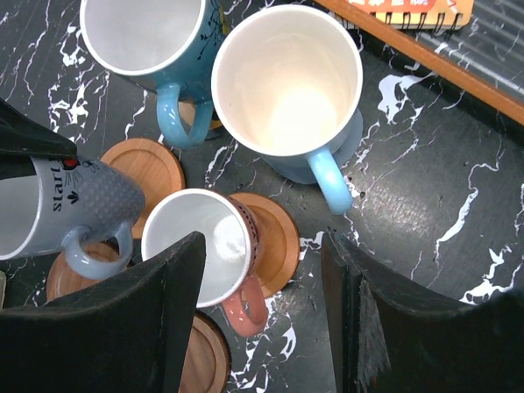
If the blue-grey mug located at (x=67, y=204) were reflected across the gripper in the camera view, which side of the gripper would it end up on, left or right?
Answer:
right
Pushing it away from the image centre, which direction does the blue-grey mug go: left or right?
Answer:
left
